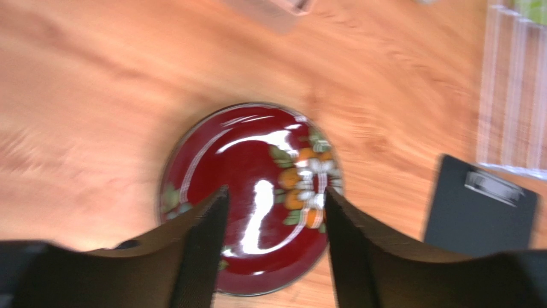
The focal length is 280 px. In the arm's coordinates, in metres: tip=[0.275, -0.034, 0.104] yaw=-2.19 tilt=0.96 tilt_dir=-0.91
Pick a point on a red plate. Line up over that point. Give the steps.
Red plate: pixel (255, 149)
Spot straight below the gripper: (236, 181)
Error right in the image ~ 0.015 m
Error up in the image ~ 0.028 m
Image right, in the arm's axes = (cos(yaw), sin(yaw)) = (cos(-2.19), sin(-2.19)) = (-0.580, -0.814)
Image up, in the arm's axes = (-sin(yaw), cos(yaw)) = (0.814, -0.580)
Move = error right * image right + error up * image up = 0.015 * (-0.580, -0.814) + 0.028 * (0.814, -0.580) = (0.014, -0.028) m
New position = tip + move = (0.275, -0.034) + (0.014, -0.028) = (0.289, -0.062) m
Distance to move = sqrt(0.014**2 + (-0.028)**2) = 0.031 m
Already lined up (within 0.02 m)? 0.031 >= 0.02, so no
